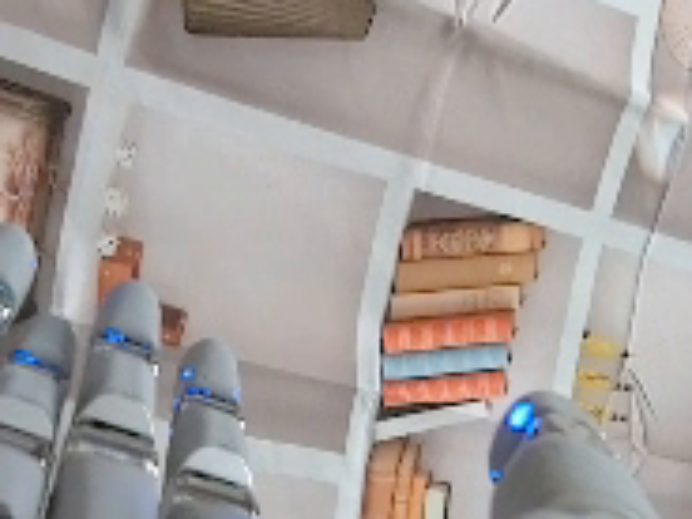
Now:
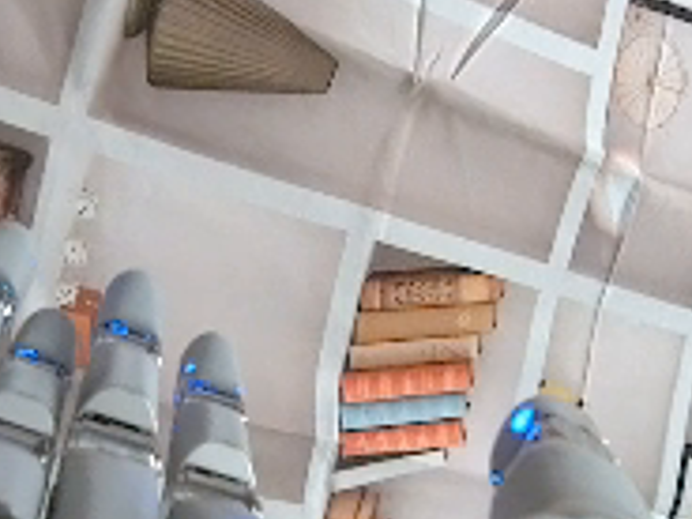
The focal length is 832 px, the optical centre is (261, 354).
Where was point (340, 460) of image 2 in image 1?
[381, 410]
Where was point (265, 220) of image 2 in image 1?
[304, 168]
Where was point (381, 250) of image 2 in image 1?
[421, 198]
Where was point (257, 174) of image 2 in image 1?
[296, 122]
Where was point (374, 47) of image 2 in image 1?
out of view
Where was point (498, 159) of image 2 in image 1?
[541, 104]
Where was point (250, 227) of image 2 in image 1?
[289, 176]
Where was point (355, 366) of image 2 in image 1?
[395, 316]
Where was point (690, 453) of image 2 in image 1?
out of view
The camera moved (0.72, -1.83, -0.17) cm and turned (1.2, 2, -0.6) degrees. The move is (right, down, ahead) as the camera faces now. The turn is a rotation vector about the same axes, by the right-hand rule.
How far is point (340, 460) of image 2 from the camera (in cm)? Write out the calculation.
Same point in image 1: (381, 410)
Lens distortion: small, but non-square pixels can throw off triangulation
Depth: about 54.7 cm
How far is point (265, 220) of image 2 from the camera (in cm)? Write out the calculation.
Same point in image 1: (304, 168)
Lens distortion: small, but non-square pixels can throw off triangulation
Depth: about 53.6 cm
